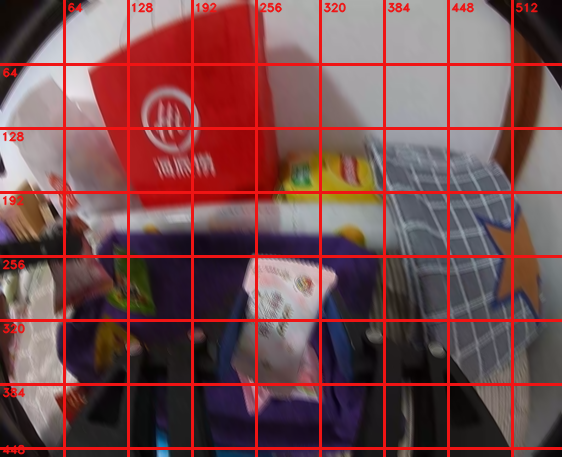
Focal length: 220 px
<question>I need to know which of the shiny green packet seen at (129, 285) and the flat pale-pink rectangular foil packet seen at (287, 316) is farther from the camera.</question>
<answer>the shiny green packet</answer>
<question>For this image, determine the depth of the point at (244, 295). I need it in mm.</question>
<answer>around 112 millimetres</answer>
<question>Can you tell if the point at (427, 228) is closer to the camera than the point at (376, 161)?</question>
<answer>yes</answer>
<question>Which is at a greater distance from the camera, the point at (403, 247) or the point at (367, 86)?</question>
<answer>the point at (367, 86)</answer>
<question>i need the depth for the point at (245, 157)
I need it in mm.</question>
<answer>around 228 millimetres</answer>
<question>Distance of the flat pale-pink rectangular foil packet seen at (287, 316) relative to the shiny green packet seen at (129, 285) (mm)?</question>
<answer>around 193 millimetres</answer>
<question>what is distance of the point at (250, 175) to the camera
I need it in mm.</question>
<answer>around 246 millimetres</answer>
